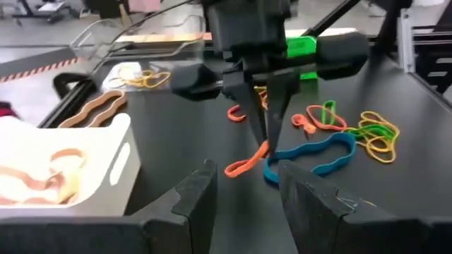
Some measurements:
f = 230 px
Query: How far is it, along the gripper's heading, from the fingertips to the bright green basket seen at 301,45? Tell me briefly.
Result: 39.2 cm.
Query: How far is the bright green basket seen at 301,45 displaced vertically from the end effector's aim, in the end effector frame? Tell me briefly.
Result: Around 5.7 cm up, I think.
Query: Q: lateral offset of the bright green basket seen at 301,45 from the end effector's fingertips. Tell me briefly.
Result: Close to 13.7 cm right.
